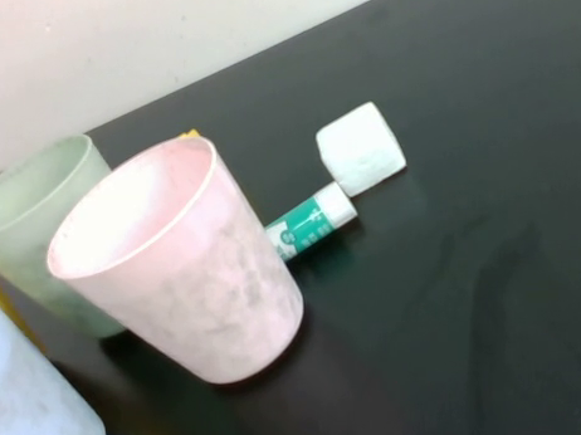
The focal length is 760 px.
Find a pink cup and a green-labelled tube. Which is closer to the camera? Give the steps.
Pink cup: pixel (186, 267), depth ≈ 24.8 cm
Green-labelled tube: pixel (308, 223), depth ≈ 32.5 cm
Depths: 24.8 < 32.5
Closer to the camera: pink cup
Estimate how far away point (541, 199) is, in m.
0.284
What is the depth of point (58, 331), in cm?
38.6
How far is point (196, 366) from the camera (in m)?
0.286
